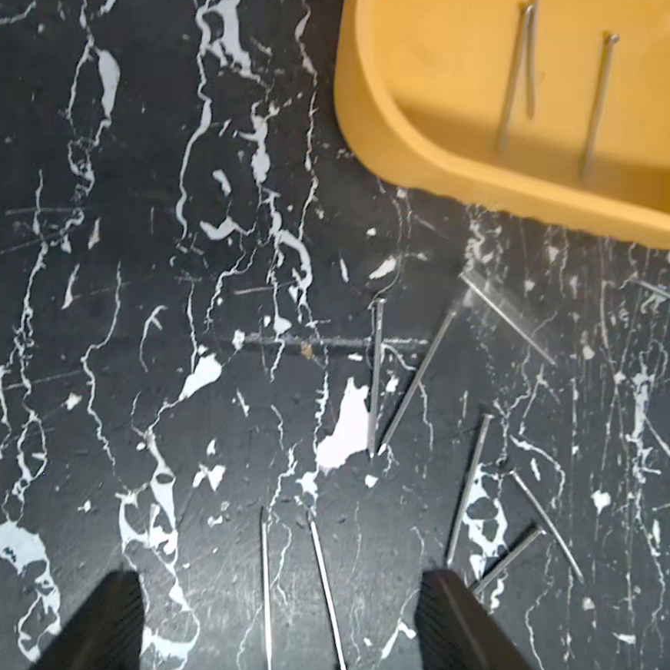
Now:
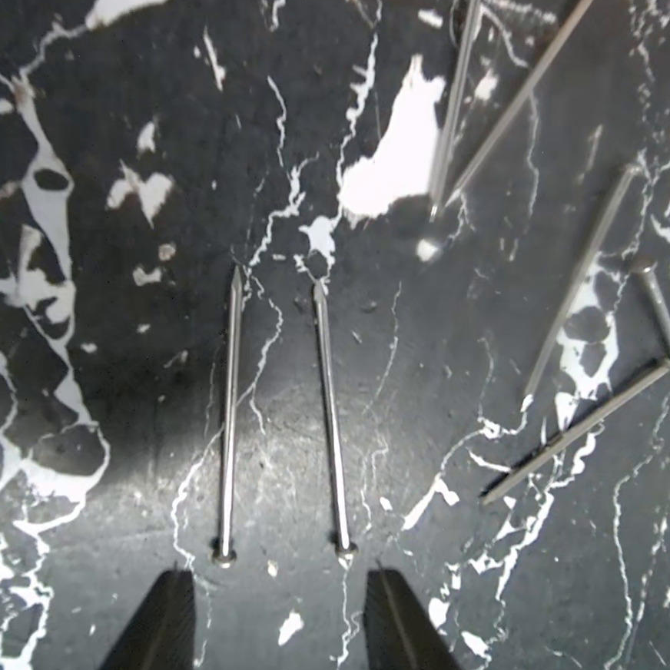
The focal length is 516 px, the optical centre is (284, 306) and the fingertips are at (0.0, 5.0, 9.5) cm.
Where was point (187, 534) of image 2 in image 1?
out of view
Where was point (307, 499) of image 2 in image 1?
[317, 644]
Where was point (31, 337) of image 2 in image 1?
[156, 564]
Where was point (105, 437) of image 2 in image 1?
[197, 617]
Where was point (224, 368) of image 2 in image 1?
[261, 568]
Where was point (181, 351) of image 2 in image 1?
[236, 561]
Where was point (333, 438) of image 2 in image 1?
[328, 602]
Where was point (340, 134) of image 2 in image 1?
[313, 426]
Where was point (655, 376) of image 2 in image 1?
[535, 536]
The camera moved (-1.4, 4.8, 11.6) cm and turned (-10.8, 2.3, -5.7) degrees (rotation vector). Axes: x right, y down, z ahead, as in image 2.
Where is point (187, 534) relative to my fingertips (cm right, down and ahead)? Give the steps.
Match in image 1: out of view, so can't triangulate
Depth ≈ 14.0 cm
Right of the camera ≈ -2.6 cm
Down from the camera ≈ 5.8 cm
From the fingertips = (right, down, depth) - fingertips = (-2.6, 5.8, 14.0) - (0.0, 5.0, 9.5) = (-2.6, 0.8, 4.5) cm
Between the fingers? no
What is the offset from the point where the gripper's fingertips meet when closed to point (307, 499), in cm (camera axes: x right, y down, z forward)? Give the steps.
Match in image 1: (317, 644)
Lens distortion: small
Without the rotation = (317, 644) rotated by (10.8, -2.3, 5.7) degrees = (268, 519)
Shift in x = 268 - 307 = -39 px
Pixels from centre = 268 - 284 = -16 px
Depth = (focal length × move right - pixels from centre × move ahead) / shift = (516 × (-1.4) - (-16) × 11.6) / (-39) = (-722.4 - (-185.6)) / (-39) = -536.8 / (-39) = 13.8 cm
Right of the camera ≈ 0.6 cm
Down from the camera ≈ 4.8 cm
From the fingertips = (right, down, depth) - fingertips = (0.6, 4.8, 13.8) - (0.0, 5.0, 9.5) = (0.6, -0.2, 4.3) cm
Between the fingers? no
